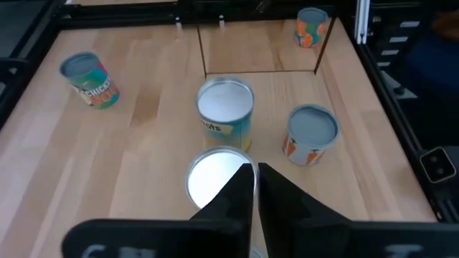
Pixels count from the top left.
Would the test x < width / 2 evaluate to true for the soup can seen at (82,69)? yes
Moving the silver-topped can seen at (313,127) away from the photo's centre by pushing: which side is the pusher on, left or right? left
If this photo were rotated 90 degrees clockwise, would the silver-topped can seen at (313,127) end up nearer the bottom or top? bottom
